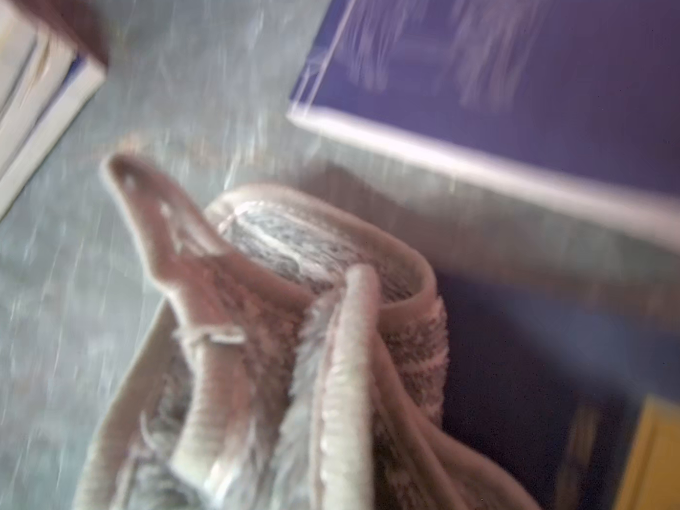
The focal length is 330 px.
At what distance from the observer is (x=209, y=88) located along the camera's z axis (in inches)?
5.81

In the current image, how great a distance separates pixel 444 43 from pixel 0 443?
248mm

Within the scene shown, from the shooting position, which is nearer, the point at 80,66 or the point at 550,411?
the point at 550,411

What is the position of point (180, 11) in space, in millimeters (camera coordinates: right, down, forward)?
(-77, -109, 160)

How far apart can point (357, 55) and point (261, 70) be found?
46mm

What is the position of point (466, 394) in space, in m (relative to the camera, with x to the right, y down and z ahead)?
(0.035, 0.036, 0.090)

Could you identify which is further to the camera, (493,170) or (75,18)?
(75,18)

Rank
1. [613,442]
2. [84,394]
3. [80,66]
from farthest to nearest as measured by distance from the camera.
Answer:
[80,66], [84,394], [613,442]

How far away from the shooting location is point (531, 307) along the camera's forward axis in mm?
89

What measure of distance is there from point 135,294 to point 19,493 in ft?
0.33

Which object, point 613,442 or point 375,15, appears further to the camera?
point 375,15

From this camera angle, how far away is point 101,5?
177 millimetres

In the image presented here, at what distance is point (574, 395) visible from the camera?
8.2cm

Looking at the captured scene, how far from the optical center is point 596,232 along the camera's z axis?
9.8 cm

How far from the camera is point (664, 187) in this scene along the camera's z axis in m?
0.08

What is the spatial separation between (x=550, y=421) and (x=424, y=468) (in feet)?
0.15

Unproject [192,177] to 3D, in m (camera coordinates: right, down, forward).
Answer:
(-0.064, -0.031, 0.143)

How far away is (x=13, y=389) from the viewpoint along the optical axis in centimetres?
15.5

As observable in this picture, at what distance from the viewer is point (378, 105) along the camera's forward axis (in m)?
0.11

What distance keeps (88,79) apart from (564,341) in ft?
0.75

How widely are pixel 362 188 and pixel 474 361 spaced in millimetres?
65

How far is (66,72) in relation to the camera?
0.17 m

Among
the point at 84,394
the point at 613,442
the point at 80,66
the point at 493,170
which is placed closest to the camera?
the point at 613,442
